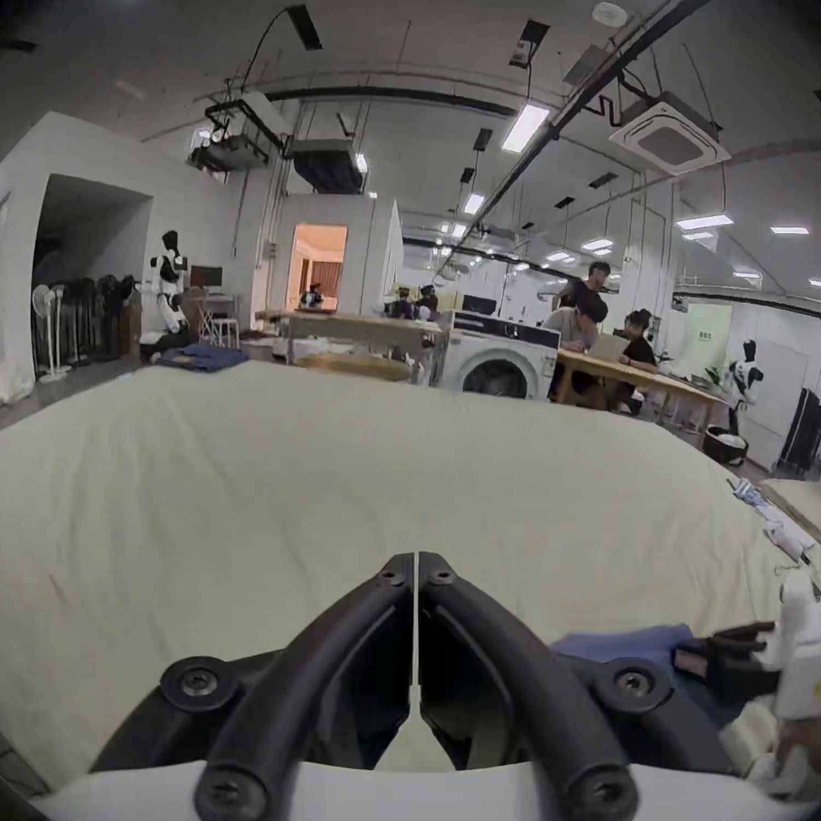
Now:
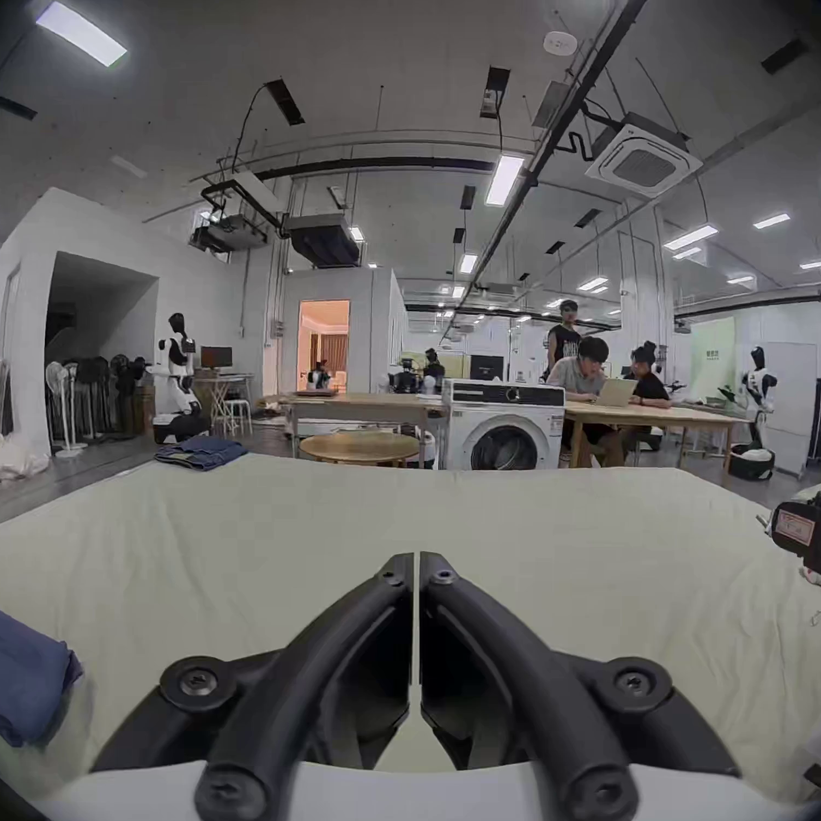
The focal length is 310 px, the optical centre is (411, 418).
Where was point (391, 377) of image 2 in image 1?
[386, 305]
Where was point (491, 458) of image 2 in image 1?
[482, 390]
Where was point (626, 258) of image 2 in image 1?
[635, 226]
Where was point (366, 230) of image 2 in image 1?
[372, 159]
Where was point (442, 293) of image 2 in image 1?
[441, 231]
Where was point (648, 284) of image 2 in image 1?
[652, 255]
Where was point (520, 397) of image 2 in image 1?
[517, 334]
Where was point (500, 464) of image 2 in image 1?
[490, 396]
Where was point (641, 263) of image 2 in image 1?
[649, 234]
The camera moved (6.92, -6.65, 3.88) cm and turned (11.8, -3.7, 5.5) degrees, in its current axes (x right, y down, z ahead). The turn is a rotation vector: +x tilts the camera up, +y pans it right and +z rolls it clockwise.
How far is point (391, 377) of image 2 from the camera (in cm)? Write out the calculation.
In image 1: (386, 305)
Lens distortion: small
Without the rotation = (386, 305) rotated by (-11.8, 3.7, -5.5) degrees = (400, 375)
Shift in x = 400 − 391 = 9 px, too small to triangulate
Depth ≈ 291.8 cm
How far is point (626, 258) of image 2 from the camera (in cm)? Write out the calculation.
In image 1: (635, 226)
Lens distortion: too large to triangulate
Depth ≈ 528.6 cm
